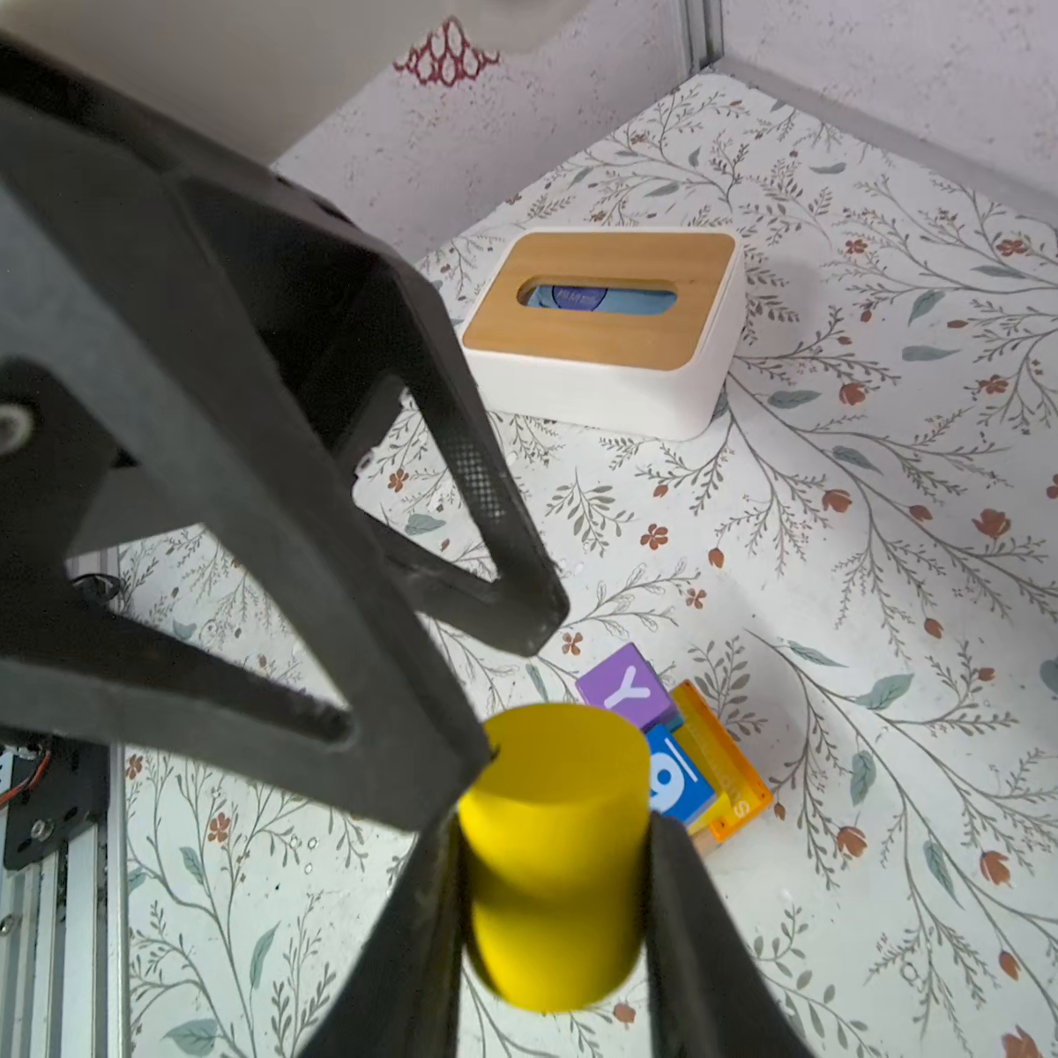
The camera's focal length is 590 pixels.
Query: Looking at the yellow cylinder, how wide is it?
Result: about 2.5 centimetres
